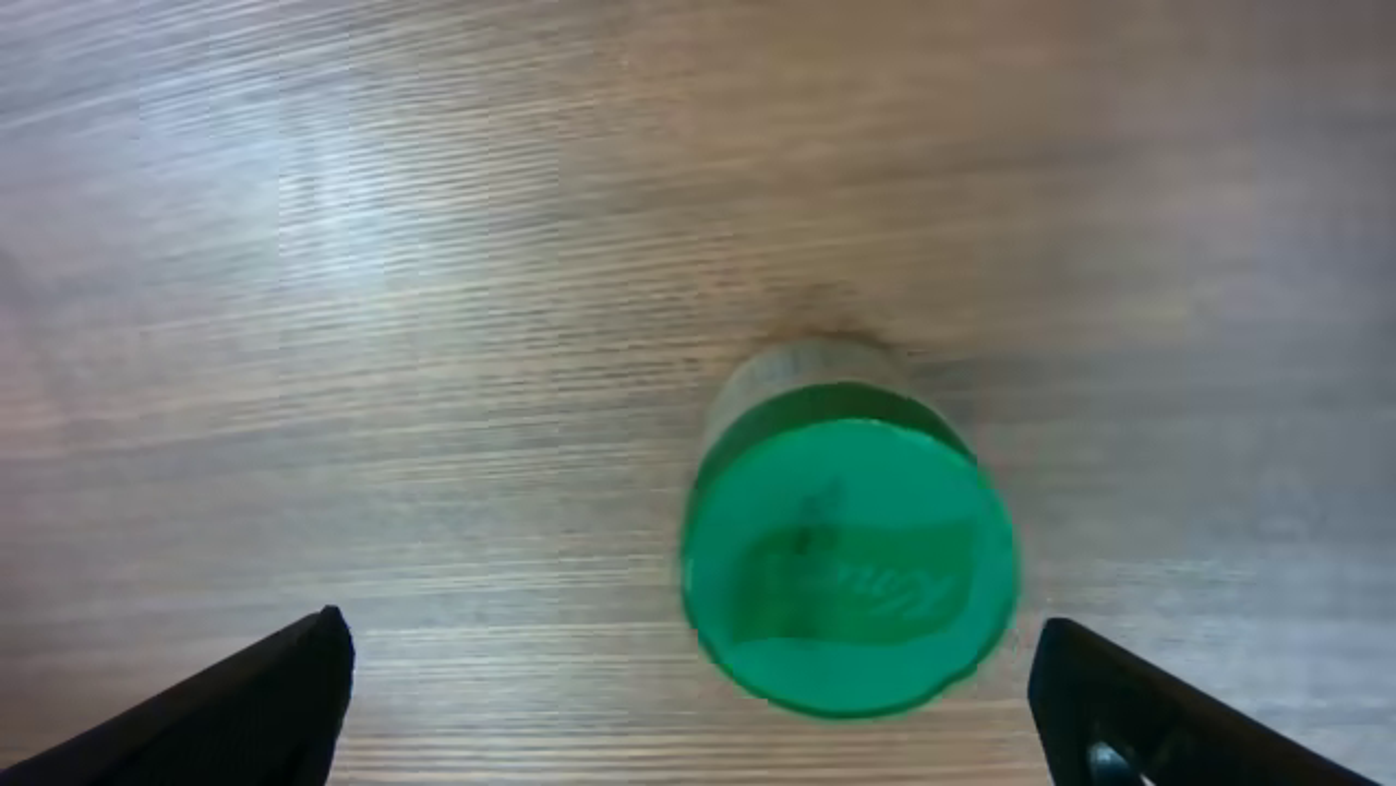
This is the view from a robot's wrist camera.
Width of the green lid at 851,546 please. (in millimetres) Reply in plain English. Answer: The estimated width of the green lid at 851,546 is 65 mm.
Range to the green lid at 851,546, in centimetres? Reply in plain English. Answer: The distance from the camera to the green lid at 851,546 is 13.8 cm.
